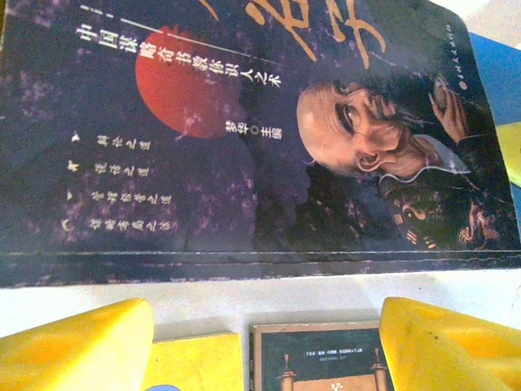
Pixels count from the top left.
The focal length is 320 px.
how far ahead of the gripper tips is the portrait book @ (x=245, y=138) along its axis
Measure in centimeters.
Approx. 3.8 cm.
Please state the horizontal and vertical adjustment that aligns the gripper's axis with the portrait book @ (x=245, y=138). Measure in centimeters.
Left: 0.7 cm, up: 4.2 cm.
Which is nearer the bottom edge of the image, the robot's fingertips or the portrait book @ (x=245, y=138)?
The robot's fingertips.
